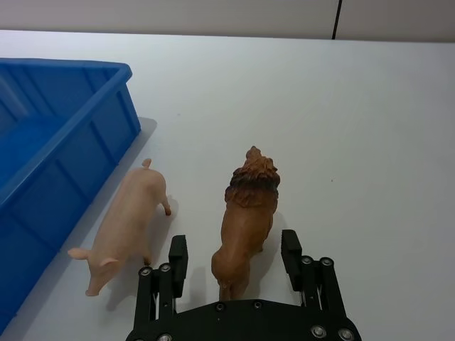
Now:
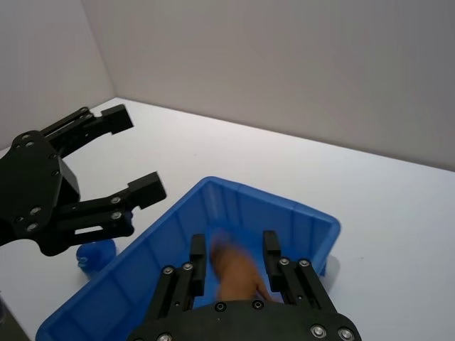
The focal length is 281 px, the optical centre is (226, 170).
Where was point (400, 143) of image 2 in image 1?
[218, 17]
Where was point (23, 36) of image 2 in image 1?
out of view
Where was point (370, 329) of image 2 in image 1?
[178, 163]
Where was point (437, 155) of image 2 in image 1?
[249, 22]
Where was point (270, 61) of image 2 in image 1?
out of view
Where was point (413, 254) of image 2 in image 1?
[223, 101]
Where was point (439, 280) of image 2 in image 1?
[241, 113]
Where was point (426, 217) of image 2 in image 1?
[238, 72]
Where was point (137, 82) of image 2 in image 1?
out of view
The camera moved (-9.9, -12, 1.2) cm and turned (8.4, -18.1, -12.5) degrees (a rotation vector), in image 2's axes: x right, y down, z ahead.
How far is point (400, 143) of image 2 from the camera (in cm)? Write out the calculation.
Same point in image 1: (218, 17)
Lens distortion: small
Without the rotation = (218, 17) rotated by (-8.4, 18.1, 12.5) degrees = (335, 71)
Disparity in y = 71 - 143 = -72 px
Pixels from centre = 71 - 170 = -99 px
Depth = (focal length · move down - pixels from centre · move ahead) / disparity = (281 · (-12) - (-99) · 1.2) / (-72) = (-3372 - (-118.8)) / (-72) = -3253.2 / (-72) = 45.2 cm
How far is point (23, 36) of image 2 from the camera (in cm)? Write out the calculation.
Same point in image 1: out of view, so can't triangulate
Depth by eye ≈ 62.0 cm
